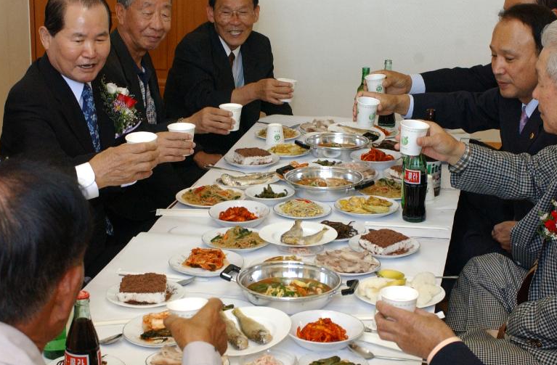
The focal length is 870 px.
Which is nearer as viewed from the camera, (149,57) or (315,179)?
(315,179)

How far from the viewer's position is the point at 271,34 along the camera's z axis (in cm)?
686

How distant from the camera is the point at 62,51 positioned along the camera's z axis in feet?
10.6

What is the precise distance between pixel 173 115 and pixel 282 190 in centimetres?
175

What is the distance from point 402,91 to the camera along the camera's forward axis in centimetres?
452

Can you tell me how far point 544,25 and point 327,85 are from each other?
3653 millimetres

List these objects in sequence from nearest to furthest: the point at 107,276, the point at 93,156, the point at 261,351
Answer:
the point at 261,351, the point at 107,276, the point at 93,156

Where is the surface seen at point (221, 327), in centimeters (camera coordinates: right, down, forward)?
(-11, 28, 166)

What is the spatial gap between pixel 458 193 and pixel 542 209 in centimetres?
62

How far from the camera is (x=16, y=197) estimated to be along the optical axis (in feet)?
4.15

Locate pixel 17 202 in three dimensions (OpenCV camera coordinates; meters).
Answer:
(-0.38, 0.03, 1.26)

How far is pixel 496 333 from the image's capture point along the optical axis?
2.72 m

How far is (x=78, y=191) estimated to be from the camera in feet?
4.40

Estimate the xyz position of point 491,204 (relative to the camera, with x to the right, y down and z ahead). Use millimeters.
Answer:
(874, 92, 3583)

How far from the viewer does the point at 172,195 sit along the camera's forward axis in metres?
4.04

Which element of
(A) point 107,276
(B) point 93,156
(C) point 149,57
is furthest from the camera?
(C) point 149,57

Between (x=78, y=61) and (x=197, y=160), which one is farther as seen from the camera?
(x=197, y=160)

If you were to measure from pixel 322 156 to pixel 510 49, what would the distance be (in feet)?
3.02

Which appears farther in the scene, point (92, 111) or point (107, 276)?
point (92, 111)

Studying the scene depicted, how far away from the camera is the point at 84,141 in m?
3.37

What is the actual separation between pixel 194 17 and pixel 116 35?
9.37ft

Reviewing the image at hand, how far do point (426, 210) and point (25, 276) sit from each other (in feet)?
6.66

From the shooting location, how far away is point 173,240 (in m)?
2.74
